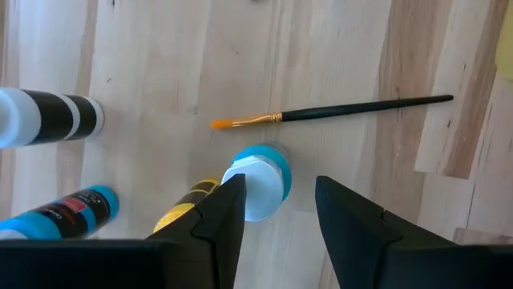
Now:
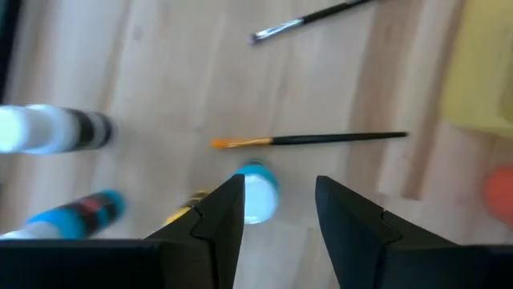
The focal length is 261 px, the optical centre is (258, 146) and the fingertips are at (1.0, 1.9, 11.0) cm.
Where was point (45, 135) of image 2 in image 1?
out of view
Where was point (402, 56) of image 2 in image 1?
out of view
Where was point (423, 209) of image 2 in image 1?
[475, 188]
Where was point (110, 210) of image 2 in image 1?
[99, 209]
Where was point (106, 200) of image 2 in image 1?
[94, 198]
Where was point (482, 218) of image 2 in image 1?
out of view
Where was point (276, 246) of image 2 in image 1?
[293, 239]
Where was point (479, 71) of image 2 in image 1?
out of view
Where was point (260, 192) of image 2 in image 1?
[268, 180]
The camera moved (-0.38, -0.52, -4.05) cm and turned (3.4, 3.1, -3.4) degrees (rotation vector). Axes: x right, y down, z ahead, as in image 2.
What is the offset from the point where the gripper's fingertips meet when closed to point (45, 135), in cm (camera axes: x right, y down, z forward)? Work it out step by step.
Same point in image 1: out of view, so can't triangulate
Depth ~ 16.1 cm
Right of the camera ~ -13.4 cm
Down from the camera ~ -0.7 cm
Offset = (right, down, depth) - fingertips = (-13.4, -0.7, 16.1) - (1.0, 1.9, 11.0) = (-14.4, -2.6, 5.1) cm
Between the fingers? no
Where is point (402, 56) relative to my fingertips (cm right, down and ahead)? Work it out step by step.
Same point in image 1: out of view, so can't triangulate
Depth ~ 24.4 cm
Right of the camera ~ 13.7 cm
Down from the camera ~ -8.5 cm
Offset = (right, down, depth) - fingertips = (13.7, -8.5, 24.4) - (1.0, 1.9, 11.0) = (12.7, -10.4, 13.4) cm
Between the fingers? no
